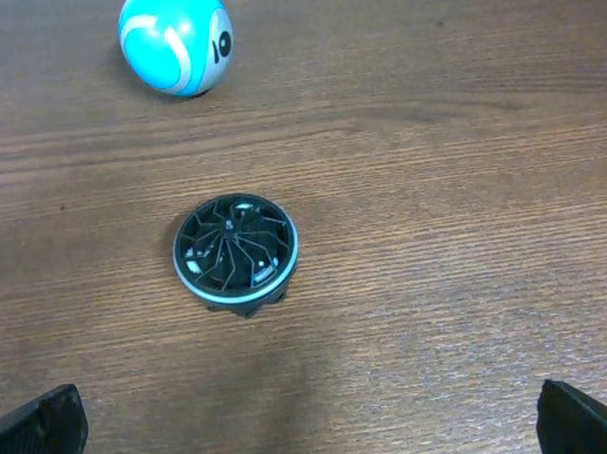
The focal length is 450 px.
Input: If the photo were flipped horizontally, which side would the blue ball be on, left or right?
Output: Right.
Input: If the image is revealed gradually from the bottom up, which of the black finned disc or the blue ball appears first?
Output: The black finned disc.
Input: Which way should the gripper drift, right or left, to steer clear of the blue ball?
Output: Right.
